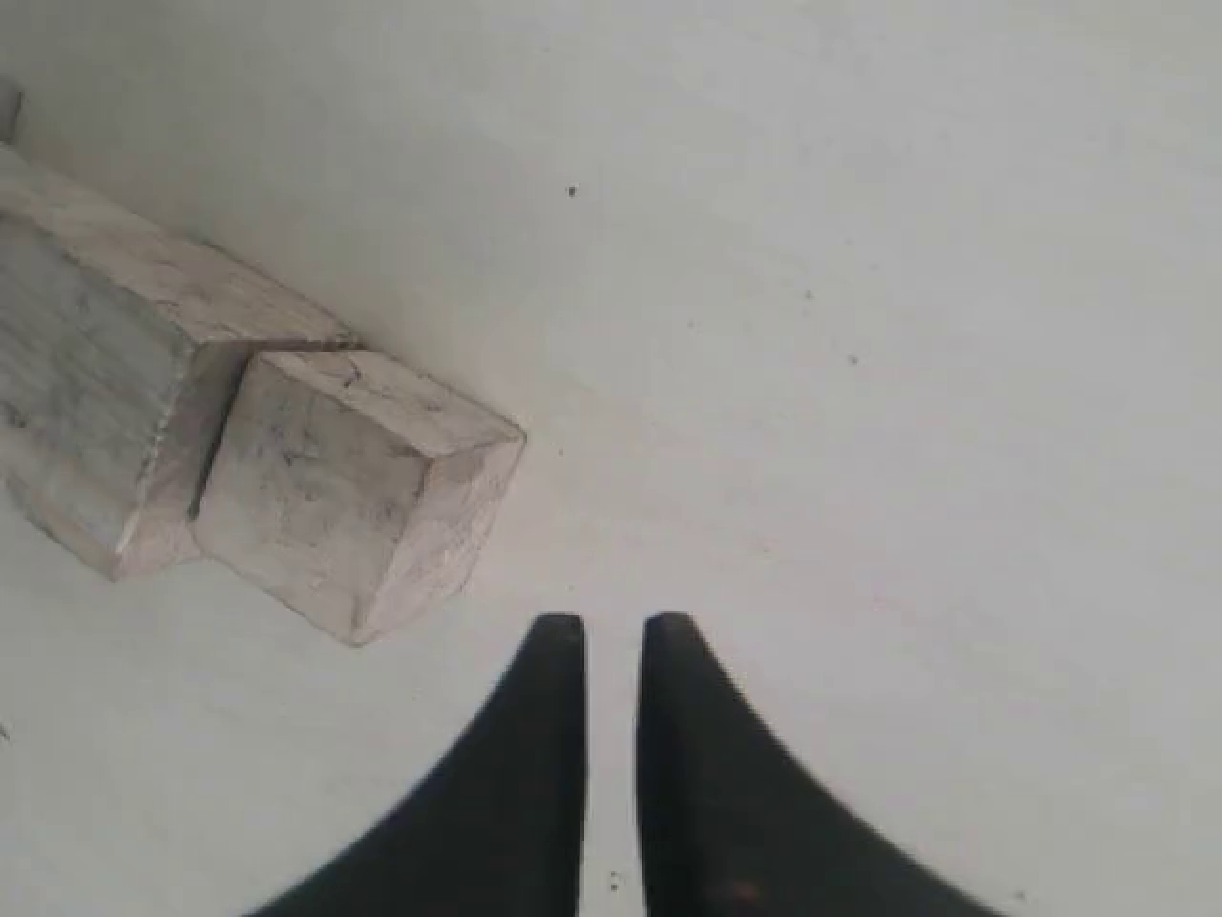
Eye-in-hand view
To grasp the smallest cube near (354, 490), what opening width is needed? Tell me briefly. 2.2 inches wide.
